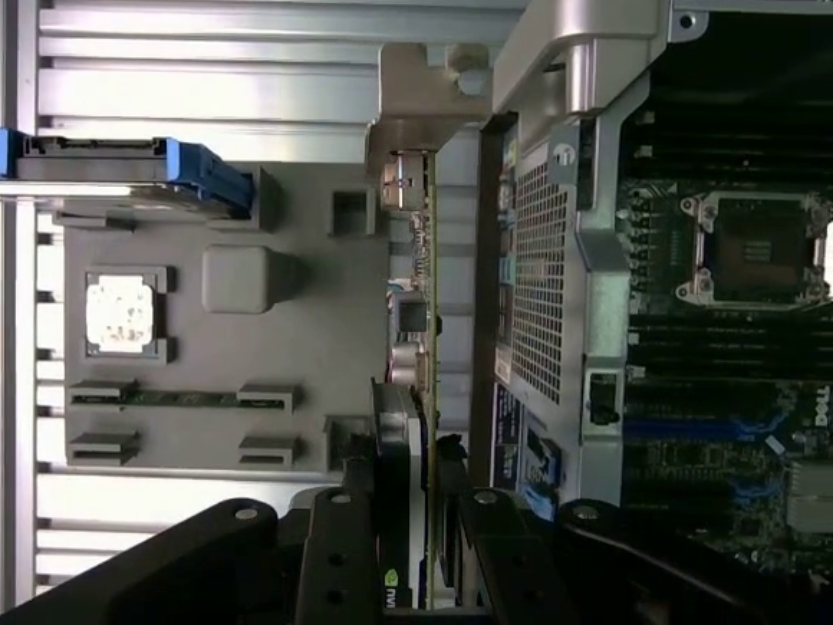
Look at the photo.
<question>Hey, how wide's the CPU socket located at (761, 243)?
(a) 14.5 centimetres (b) 8.2 centimetres</question>
<answer>b</answer>
<question>Along the viewing direction, how far away is the CPU socket located at (761, 243)?
(a) 36.0 centimetres (b) 19.3 centimetres</question>
<answer>a</answer>
